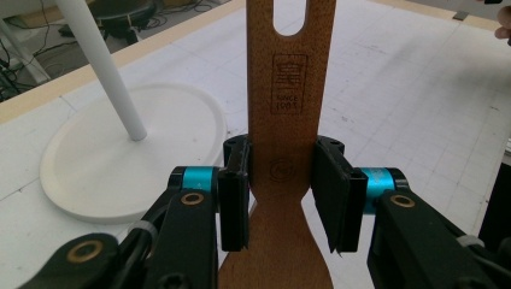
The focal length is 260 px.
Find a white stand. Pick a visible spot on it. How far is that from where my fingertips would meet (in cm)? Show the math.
Where the fingertips would meet: pixel (278, 161), depth ≈ 11.4 cm
White stand: pixel (105, 170), depth ≈ 27.5 cm
Forward = object depth - fingertip depth = 27.5 - 11.4 = 16.1 cm
Right of the fingertips ≈ -16.9 cm
Down from the fingertips ≈ 2.0 cm
Straight-line distance = sqrt(forward^2 + right^2 + down^2) = sqrt(16.1^2 + (-16.9)^2 + 2.0^2) = 23.4 cm
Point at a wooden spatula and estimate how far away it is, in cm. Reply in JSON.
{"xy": [281, 263], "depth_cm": 10.5}
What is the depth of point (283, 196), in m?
0.099
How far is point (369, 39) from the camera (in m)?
0.468
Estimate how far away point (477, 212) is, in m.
0.246
